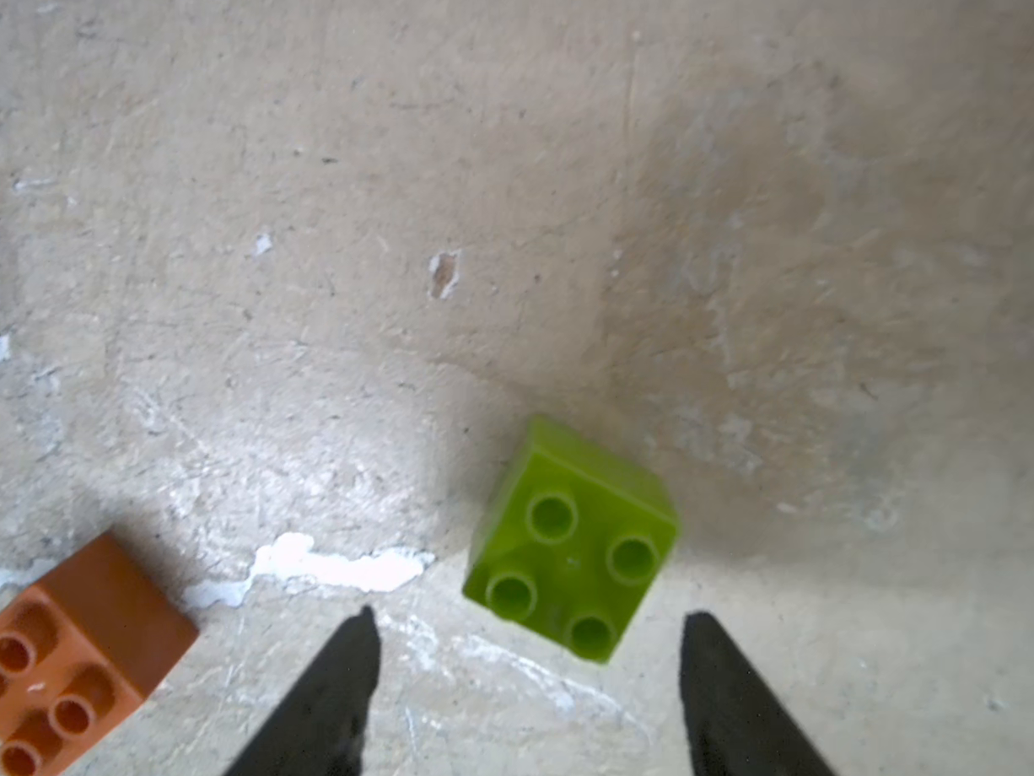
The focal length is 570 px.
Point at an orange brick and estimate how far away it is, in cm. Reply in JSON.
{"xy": [69, 661], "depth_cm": 11.6}
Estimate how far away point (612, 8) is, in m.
0.11
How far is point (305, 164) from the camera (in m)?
0.12
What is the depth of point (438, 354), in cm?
12.1
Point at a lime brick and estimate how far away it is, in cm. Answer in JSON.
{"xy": [571, 543], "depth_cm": 9.1}
